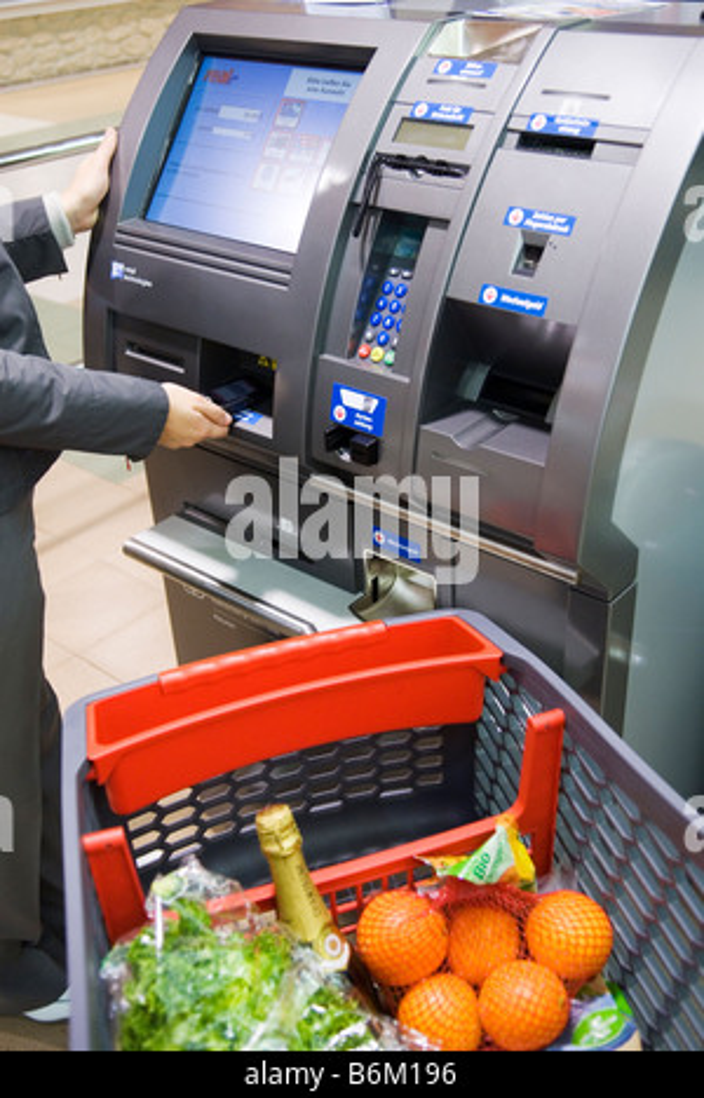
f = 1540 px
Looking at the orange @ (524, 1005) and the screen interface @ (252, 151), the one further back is the screen interface.
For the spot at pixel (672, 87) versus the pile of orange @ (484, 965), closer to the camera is the pile of orange @ (484, 965).
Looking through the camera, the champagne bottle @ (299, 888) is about 4.8 ft away.
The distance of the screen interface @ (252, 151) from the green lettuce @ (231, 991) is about 4.0 ft.
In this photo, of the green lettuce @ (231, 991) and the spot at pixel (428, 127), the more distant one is the spot at pixel (428, 127).
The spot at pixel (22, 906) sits 7.4 ft from the camera.
